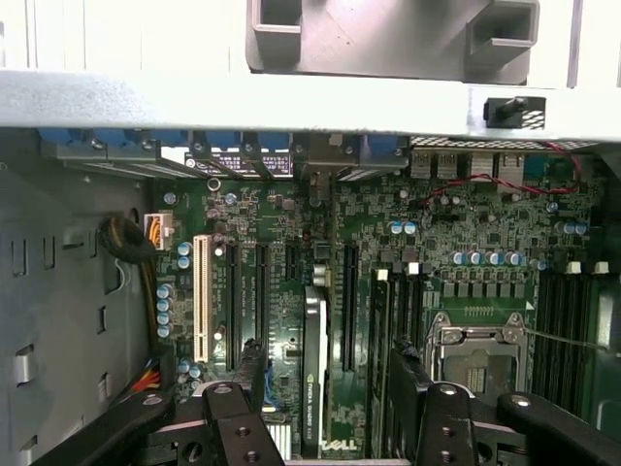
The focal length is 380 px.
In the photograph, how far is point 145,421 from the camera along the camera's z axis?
0.086m

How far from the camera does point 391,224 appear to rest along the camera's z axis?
26.6cm

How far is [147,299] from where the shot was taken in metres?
0.264

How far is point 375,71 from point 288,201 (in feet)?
0.374

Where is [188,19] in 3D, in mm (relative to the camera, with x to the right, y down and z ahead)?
(-87, -156, 272)

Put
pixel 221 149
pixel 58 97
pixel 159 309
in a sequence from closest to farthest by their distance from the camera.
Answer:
pixel 58 97
pixel 221 149
pixel 159 309

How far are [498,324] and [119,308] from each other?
259mm

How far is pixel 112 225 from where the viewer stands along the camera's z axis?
20.3 centimetres

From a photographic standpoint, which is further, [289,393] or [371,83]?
[289,393]

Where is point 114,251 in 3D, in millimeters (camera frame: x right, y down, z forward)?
(-104, 8, 201)

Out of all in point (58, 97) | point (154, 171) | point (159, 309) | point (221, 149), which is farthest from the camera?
point (159, 309)

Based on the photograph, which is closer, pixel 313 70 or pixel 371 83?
pixel 371 83

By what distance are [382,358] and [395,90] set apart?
0.205 meters

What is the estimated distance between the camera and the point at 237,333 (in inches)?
10.63

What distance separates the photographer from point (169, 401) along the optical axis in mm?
94

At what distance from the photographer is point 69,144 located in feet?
0.493

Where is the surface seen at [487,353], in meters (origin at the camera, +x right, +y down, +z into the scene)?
(0.130, 0.085, 0.276)

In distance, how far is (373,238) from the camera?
0.270m

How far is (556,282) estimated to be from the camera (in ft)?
0.893

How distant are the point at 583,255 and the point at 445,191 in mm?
111

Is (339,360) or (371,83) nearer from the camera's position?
(371,83)

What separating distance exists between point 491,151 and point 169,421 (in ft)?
0.753

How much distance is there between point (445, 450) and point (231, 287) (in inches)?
8.17
